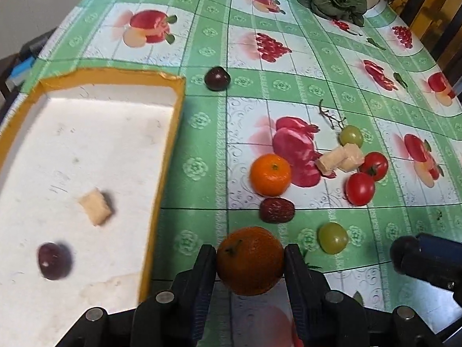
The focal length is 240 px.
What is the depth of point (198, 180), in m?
0.208
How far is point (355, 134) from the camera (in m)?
0.243
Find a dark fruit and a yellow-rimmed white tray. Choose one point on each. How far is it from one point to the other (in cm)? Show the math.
Dark fruit: pixel (275, 210), depth ≈ 19.0 cm
Yellow-rimmed white tray: pixel (87, 130), depth ≈ 20.2 cm
Offset across the image ≈ 20.0 cm
Depth offset = 20.2 - 19.0 = 1.2 cm
Total distance = √(offset across the image² + depth offset²) = √(20.0² + 1.2²) = 20.0 cm
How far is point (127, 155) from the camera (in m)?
0.201
